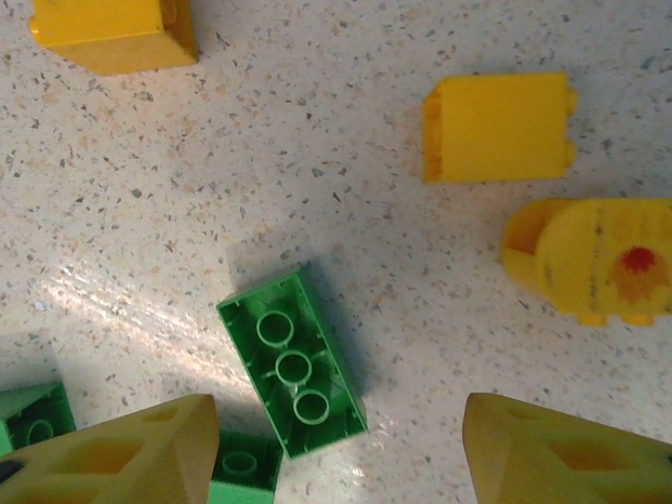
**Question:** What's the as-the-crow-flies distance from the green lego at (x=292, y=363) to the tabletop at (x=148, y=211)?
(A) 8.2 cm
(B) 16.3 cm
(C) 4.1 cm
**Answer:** A

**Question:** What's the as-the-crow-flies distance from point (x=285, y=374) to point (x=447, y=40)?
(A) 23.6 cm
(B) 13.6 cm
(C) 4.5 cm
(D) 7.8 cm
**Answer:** B

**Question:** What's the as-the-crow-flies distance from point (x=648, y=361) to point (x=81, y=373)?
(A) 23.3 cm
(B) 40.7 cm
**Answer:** A

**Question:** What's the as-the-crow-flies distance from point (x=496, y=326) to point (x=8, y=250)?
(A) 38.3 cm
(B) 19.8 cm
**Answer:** B

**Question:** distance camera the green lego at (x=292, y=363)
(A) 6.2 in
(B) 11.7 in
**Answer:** A

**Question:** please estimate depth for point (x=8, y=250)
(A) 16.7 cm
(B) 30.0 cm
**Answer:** A

